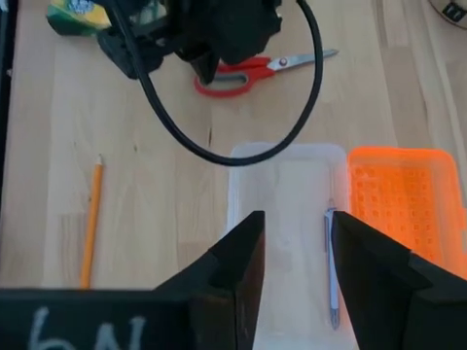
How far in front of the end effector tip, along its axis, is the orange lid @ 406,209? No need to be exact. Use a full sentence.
The remaining forward travel before the fingers are even with the orange lid @ 406,209 is 25 centimetres.

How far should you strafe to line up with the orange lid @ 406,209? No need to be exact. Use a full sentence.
The lateral move that lines the hand up with the orange lid @ 406,209 is 16 centimetres to the right.

